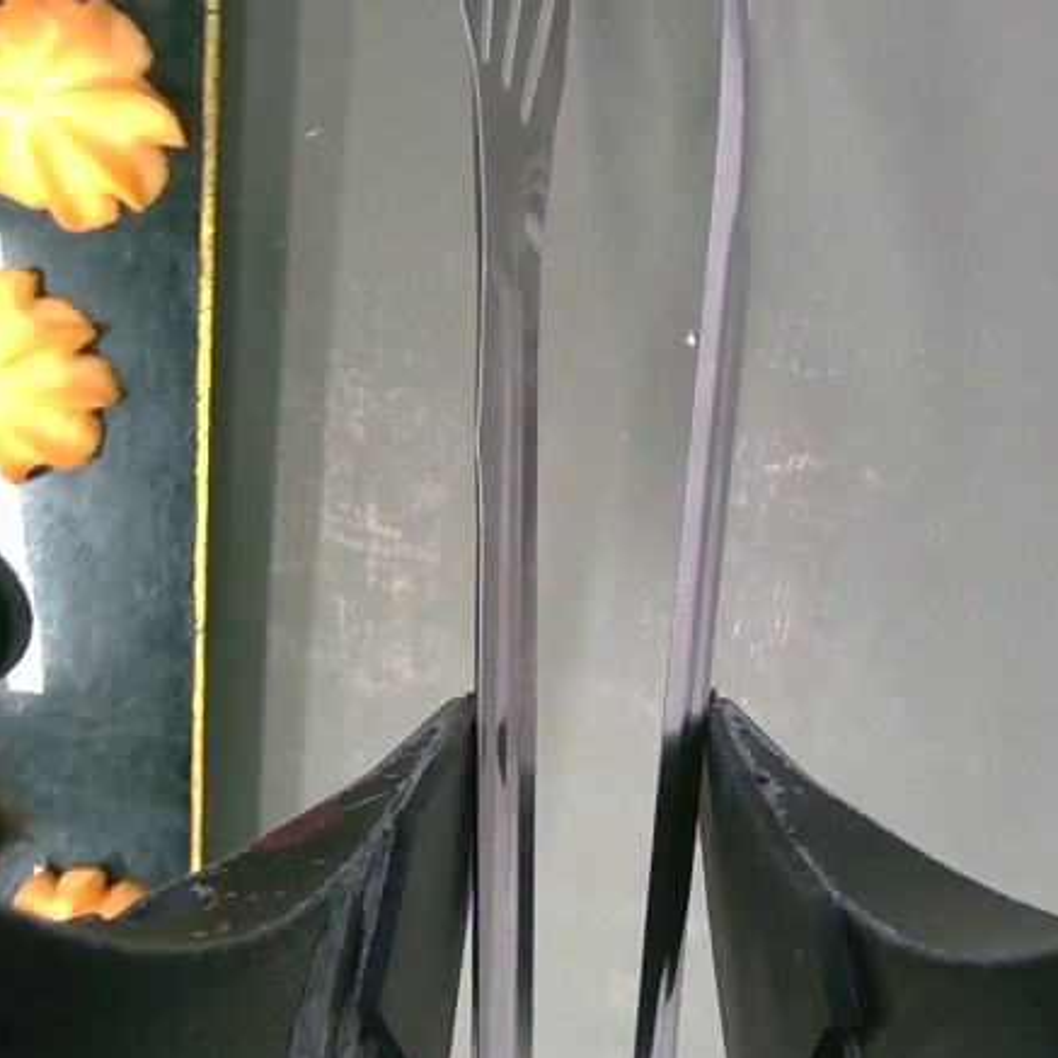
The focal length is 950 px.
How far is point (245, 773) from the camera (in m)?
0.246
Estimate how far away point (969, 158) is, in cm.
19.1
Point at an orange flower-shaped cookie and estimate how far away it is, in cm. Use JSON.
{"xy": [59, 107], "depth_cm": 17.9}
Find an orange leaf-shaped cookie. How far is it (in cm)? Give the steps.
Position in the image: (73, 894)
Endpoints: (15, 897), (143, 890)
Span in pixels = sqrt((143 - 15)^2 + (897 - 890)^2) = 128 px
Actual span: about 3.2 cm
Depth = focal length * actual span / span in pixels = 950 * 3.2 / 128 = 23.8 cm
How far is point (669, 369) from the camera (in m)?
0.208
